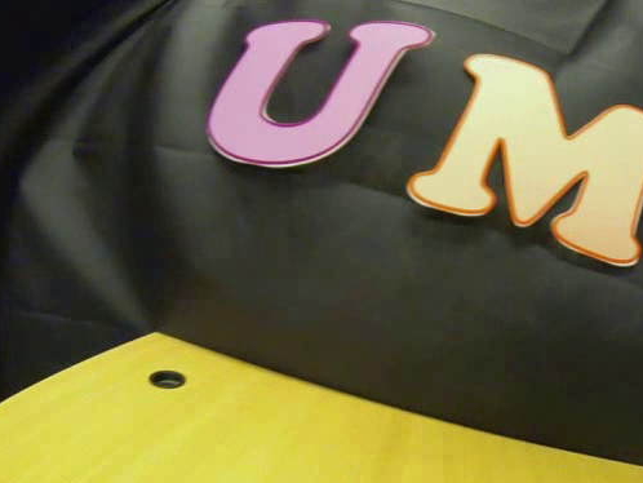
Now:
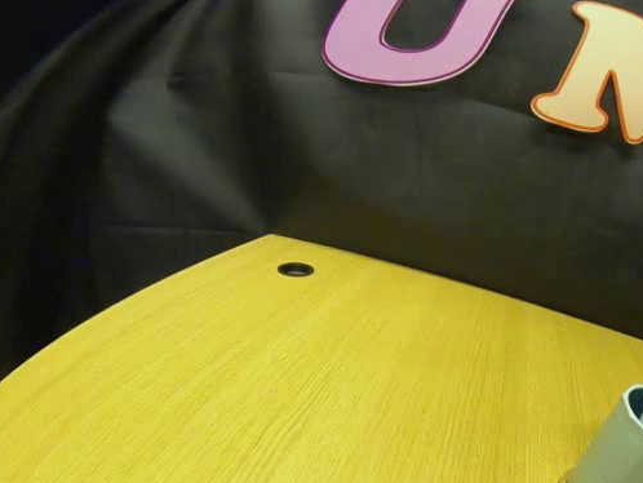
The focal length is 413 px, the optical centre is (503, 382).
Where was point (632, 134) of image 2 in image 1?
[521, 215]
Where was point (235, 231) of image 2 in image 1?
[120, 327]
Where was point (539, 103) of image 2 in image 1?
[416, 185]
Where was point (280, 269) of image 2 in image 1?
[152, 378]
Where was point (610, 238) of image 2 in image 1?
[498, 336]
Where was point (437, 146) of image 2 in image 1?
[309, 239]
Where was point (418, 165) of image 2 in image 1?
[290, 261]
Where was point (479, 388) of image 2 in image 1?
out of view
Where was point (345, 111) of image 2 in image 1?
[222, 196]
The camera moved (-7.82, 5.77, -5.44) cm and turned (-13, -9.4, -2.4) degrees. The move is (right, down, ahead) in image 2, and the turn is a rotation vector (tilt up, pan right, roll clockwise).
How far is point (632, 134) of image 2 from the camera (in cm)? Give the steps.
Match in image 1: (521, 215)
Lens distortion: too large to triangulate
Depth by eye ≈ 51.6 cm
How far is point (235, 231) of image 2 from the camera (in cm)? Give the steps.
Match in image 1: (120, 327)
Lens distortion: too large to triangulate
Depth by eye ≈ 55.9 cm
